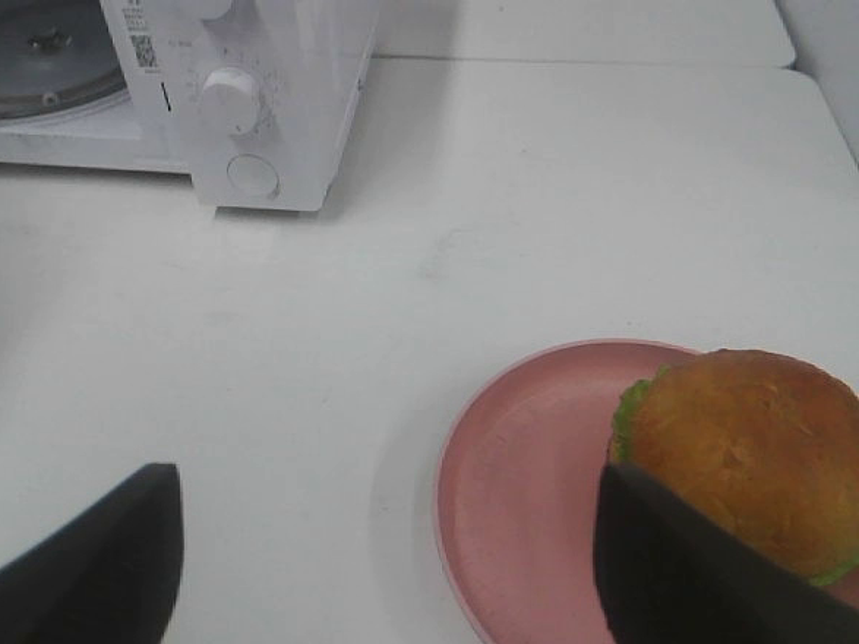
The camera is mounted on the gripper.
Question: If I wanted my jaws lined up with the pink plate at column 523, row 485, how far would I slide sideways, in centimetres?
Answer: right 7.3 centimetres

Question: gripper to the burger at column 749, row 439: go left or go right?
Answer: right

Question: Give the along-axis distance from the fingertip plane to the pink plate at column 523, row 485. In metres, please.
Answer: 0.223 metres

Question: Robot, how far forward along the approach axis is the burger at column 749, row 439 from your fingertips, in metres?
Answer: 0.132 metres

